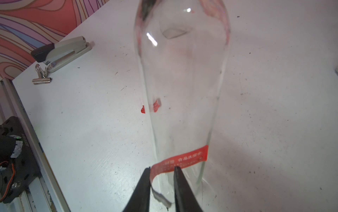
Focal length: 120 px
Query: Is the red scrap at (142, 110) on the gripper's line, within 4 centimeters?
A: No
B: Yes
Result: A
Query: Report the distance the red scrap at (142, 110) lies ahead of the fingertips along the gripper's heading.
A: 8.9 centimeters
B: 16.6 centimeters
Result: B
